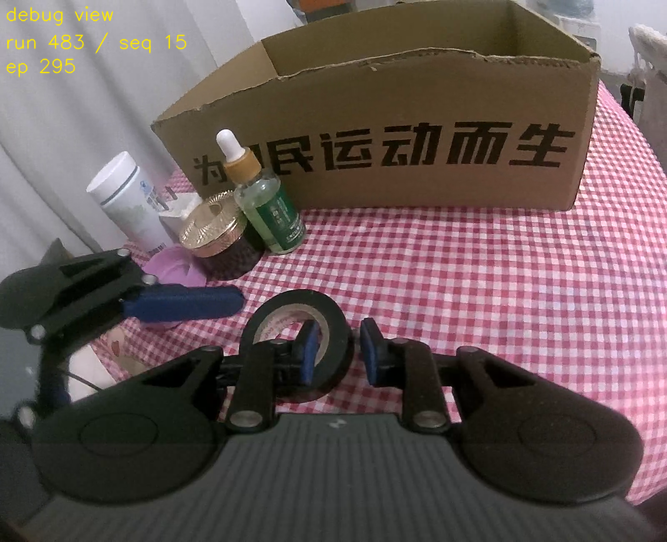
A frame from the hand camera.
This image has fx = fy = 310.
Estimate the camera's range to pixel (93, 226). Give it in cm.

96.6cm.

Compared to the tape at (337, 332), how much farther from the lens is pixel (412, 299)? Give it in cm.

3.5cm.

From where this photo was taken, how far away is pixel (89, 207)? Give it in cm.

94.0cm.

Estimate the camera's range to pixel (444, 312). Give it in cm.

16.9cm.

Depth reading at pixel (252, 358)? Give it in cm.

8.6cm.

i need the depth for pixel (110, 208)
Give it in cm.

19.8cm.

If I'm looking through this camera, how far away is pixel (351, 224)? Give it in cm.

22.6cm.

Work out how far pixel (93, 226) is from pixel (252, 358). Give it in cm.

135.2cm.

